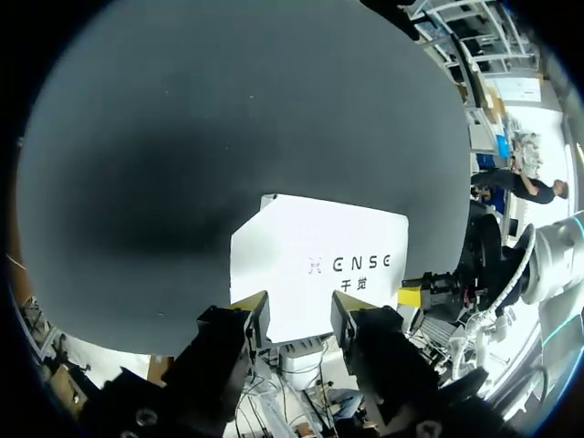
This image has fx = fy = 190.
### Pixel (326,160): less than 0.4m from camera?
Yes.

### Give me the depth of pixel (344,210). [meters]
Looking through the camera, pixel (344,210) is about 0.202m away.

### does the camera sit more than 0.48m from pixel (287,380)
Yes.

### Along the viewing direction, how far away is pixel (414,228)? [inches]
Pixel (414,228) is at a depth of 12.8in.

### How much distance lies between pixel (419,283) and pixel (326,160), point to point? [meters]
Measured in 3D, the distance from pixel (419,283) to pixel (326,160) is 0.218m.

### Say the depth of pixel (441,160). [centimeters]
From where the picture was taken, pixel (441,160) is about 34.2cm away.

